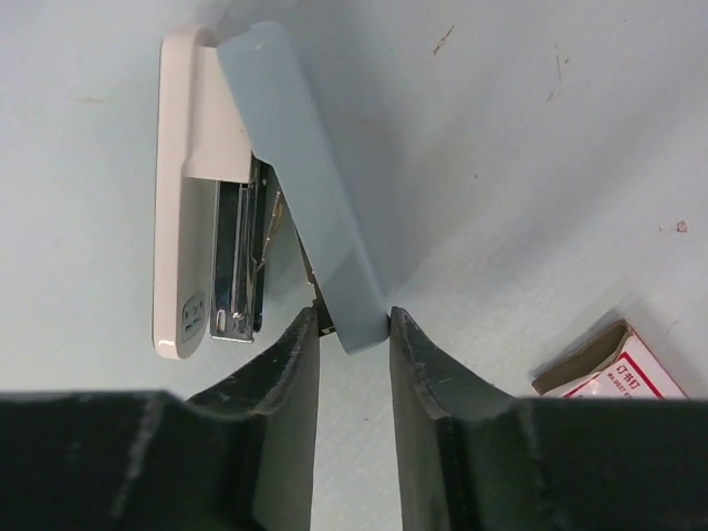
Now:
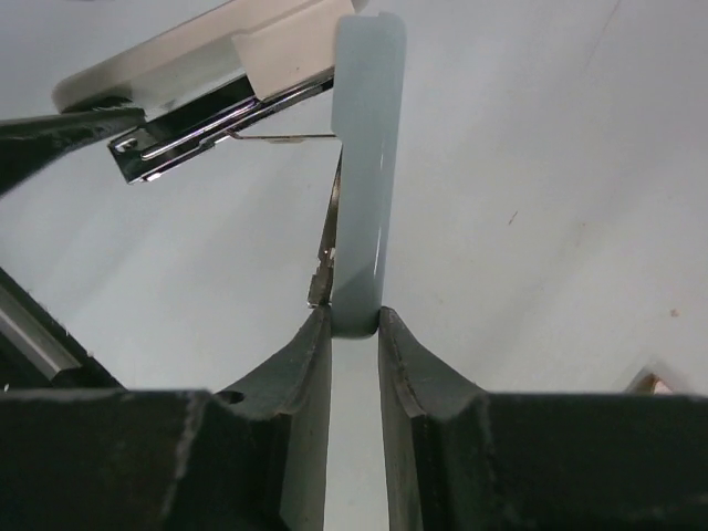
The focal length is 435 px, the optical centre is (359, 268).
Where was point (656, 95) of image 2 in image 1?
out of view
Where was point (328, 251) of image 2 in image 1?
moved
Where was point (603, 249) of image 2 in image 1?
[589, 112]
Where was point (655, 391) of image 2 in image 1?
[620, 346]
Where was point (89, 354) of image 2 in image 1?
out of view
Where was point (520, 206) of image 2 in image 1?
[455, 19]
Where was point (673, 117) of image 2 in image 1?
out of view
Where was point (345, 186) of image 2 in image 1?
moved
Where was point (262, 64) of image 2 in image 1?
moved
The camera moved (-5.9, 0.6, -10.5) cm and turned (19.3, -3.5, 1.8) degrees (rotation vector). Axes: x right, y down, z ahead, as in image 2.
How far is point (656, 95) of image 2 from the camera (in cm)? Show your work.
Match in image 1: out of view, so can't triangulate
Depth by eye ~ 25.9 cm
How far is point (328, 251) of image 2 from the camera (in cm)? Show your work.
Match in image 1: it moved, so can't triangulate
Depth by eye ~ 13.2 cm
